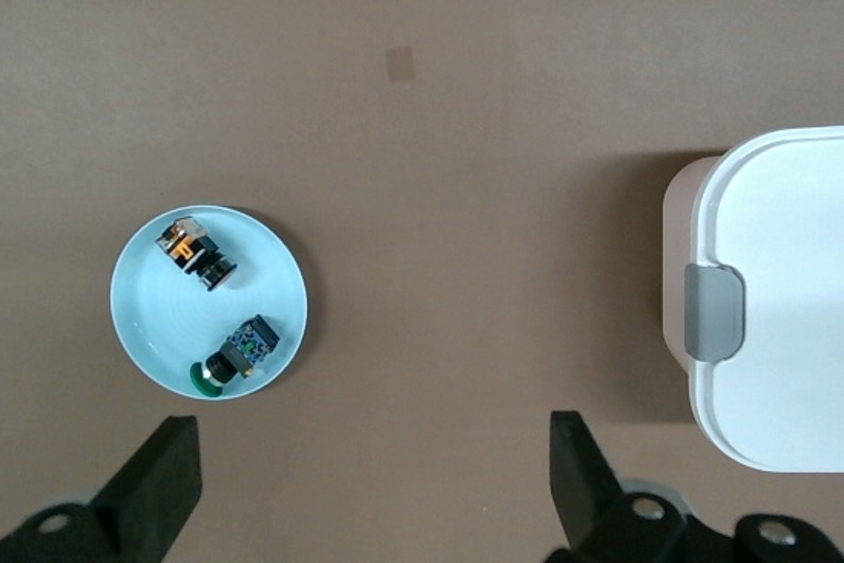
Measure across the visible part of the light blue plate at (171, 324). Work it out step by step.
Real size ≈ 18.2 cm
Opposite edges: (111, 302), (306, 302)
Apparent size = 306 − 111 = 195 px
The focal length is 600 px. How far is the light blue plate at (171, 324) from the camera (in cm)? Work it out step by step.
Depth = focal length × real size / apparent size = 600 × 18.2 / 195 = 56.0 cm
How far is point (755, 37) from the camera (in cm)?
52.5
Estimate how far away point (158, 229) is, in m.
0.55
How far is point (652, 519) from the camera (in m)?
0.10
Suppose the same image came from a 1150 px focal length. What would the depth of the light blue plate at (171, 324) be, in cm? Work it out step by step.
Depth = focal length × real size / apparent size = 1150 × 18.2 / 195 = 107.3 cm
